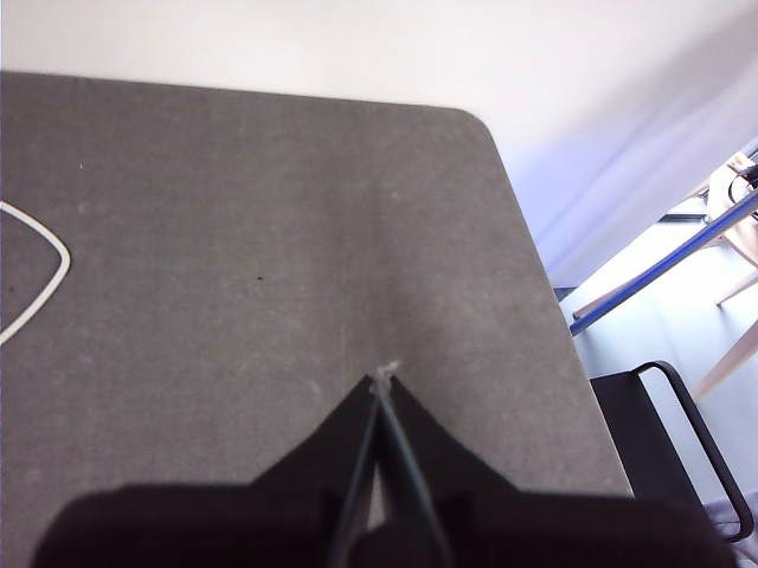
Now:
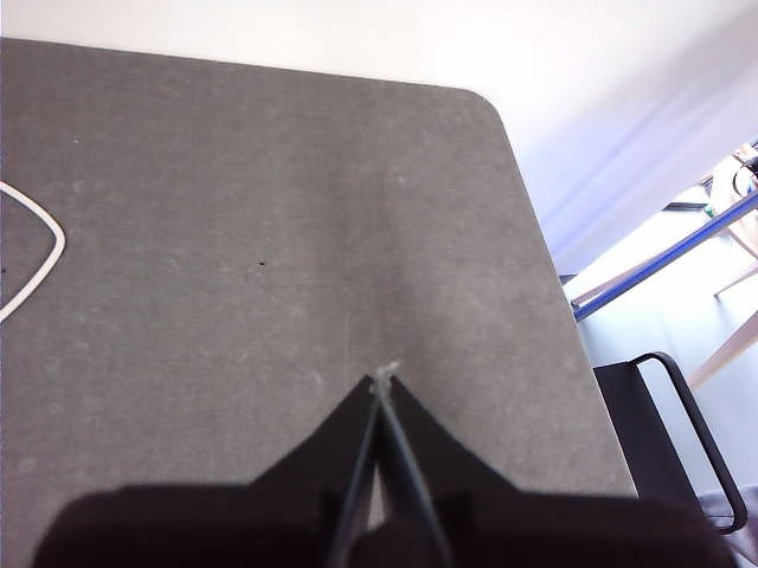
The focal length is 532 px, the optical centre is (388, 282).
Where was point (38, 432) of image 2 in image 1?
[44, 443]
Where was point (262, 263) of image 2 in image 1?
[260, 277]
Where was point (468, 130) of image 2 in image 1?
[459, 147]
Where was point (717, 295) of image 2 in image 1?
[719, 304]
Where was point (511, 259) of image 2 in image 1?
[503, 270]
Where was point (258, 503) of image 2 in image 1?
on the gripper
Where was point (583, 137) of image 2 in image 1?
[574, 151]
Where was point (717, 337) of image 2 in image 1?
[721, 347]
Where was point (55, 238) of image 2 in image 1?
[60, 258]
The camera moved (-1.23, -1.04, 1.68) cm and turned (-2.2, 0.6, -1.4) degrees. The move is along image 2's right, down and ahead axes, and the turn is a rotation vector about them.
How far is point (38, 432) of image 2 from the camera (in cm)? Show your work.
Match in image 1: (44, 443)
Lens distortion: small
With the camera's turn undone = (44, 443) rotated by (2.2, -0.6, 1.4) degrees = (36, 414)
Disparity in y = 414 - 432 = -18 px
Pixels from centre = 414 - 282 = 132 px
Depth = (focal length * move down - pixels from centre * move ahead) / disparity = (532 * (-1.04) - 132 * 1.68) / (-18) = (-553.28 - 221.76) / (-18) = -775.04 / (-18) = 43.1 cm
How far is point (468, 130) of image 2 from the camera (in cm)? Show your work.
Match in image 1: (459, 147)
Lens distortion: small
With the camera's turn undone = (459, 147) rotated by (2.2, -0.6, 1.4) degrees = (458, 127)
Disparity in x = 458 - 468 = -10 px
Pixels from centre = 458 - 388 = 70 px
Depth = (focal length * move right - pixels from centre * move ahead) / disparity = (532 * (-1.23) - 70 * 1.68) / (-10) = (-654.36 - 117.6) / (-10) = -771.96 / (-10) = 77.2 cm
